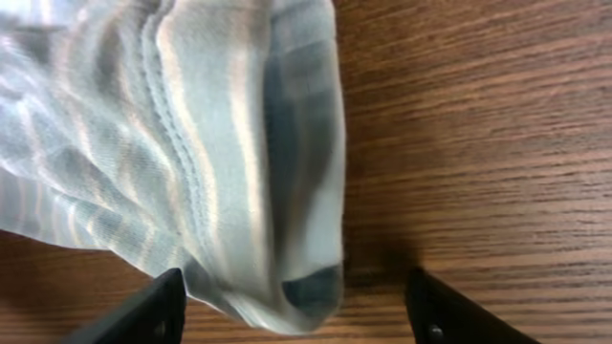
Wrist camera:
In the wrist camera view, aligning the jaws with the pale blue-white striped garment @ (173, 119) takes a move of 37 mm to the left and 48 mm up.
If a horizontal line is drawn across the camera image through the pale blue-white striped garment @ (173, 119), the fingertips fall below it.
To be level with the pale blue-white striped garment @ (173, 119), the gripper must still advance 14 mm.
